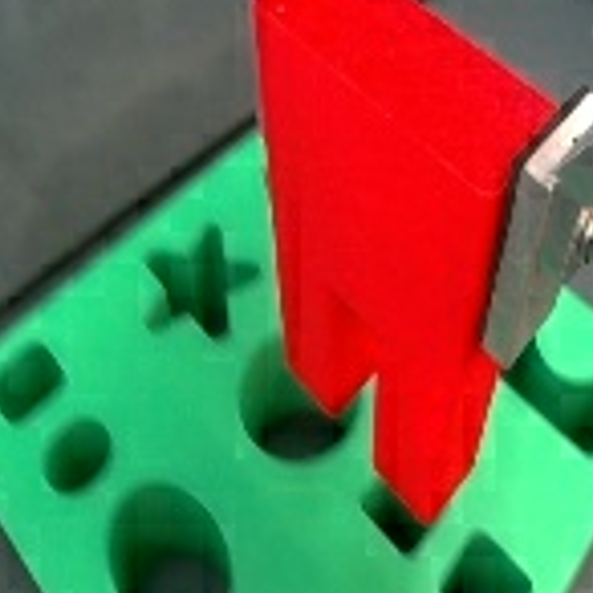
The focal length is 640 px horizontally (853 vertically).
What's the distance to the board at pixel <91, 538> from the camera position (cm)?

Roughly 24.0 cm from the viewpoint.

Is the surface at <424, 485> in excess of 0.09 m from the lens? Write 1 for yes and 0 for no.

1

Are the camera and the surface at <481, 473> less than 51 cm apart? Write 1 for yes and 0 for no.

1

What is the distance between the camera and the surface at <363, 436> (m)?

Close to 0.256 m.

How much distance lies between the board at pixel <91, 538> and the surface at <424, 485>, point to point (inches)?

Approximately 5.3 in.

